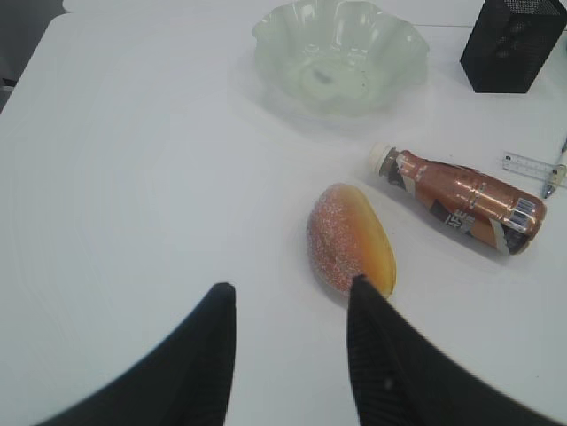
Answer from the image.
Question: What's the distance to the bread @ (x=347, y=249) from the camera position in centimetres? Round it. Number only.
Answer: 35

Question: What's the distance to the spot at pixel (x=528, y=345) from the camera position in centimetres? Round it. Number only.
Answer: 36

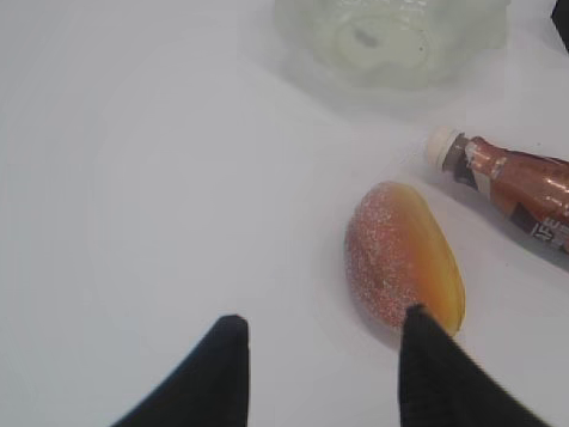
Question: What's the distance to the bread @ (x=403, y=255) from the camera position in centimetres? Round it. Number only.
Answer: 35

Question: What's the distance to the spot at pixel (x=323, y=223) from the camera position in centimetres? Round it. Number only.
Answer: 44

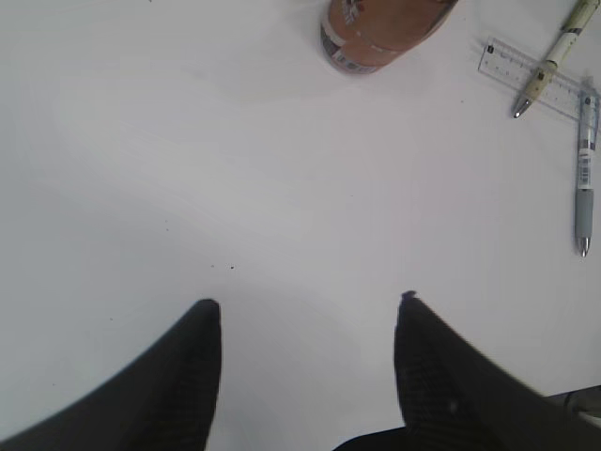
Question: What's the distance to the pen @ (x=584, y=169) from the camera position in centimetres? Round it. Number only.
Answer: 38

Question: What's the distance to the spot at pixel (x=500, y=239) from the camera position in centimetres? Round it. Number only.
Answer: 36

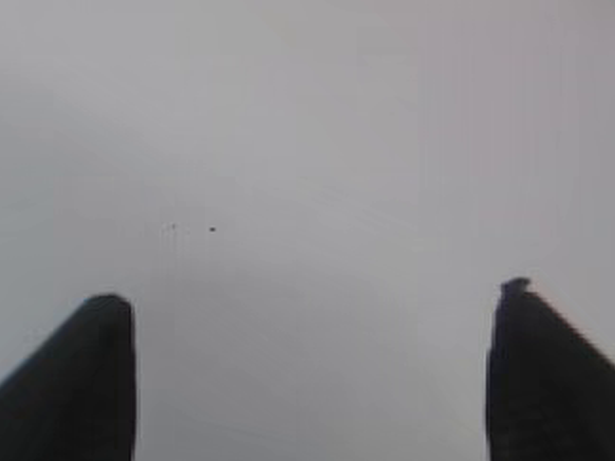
Question: What's the distance to the spot at pixel (x=456, y=173) from the camera position in centimetres? Round it. Number only.
Answer: 34

Question: What's the distance to the spot at pixel (x=431, y=245) from the camera position in centimetres? Round it. Number only.
Answer: 34

